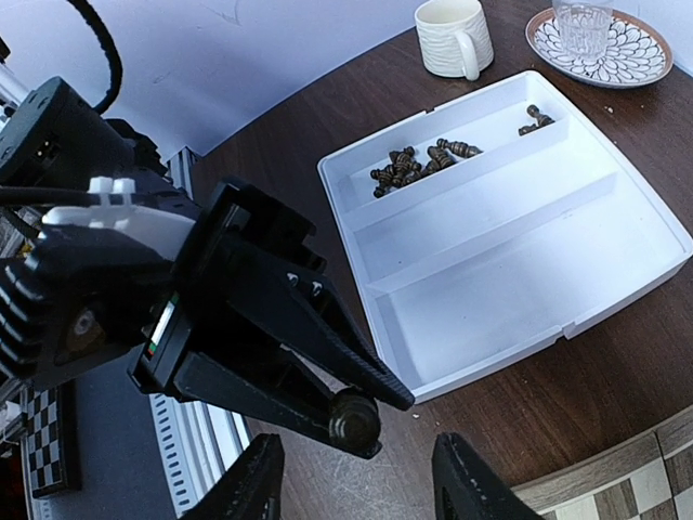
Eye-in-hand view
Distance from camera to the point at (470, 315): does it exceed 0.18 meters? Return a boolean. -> True
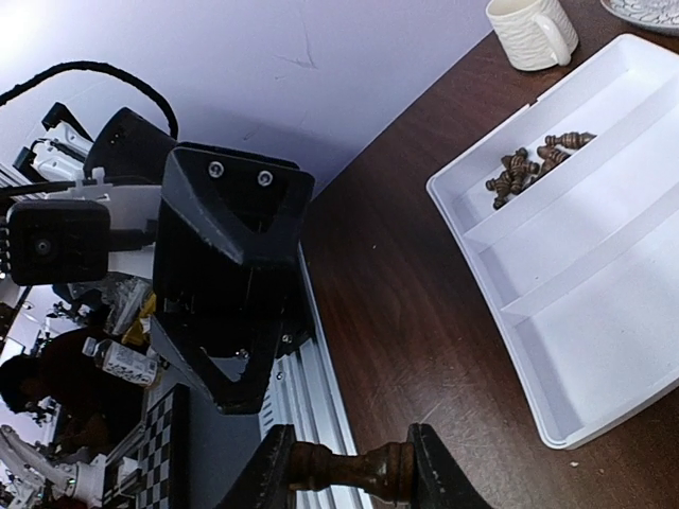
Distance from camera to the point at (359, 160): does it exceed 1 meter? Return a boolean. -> False
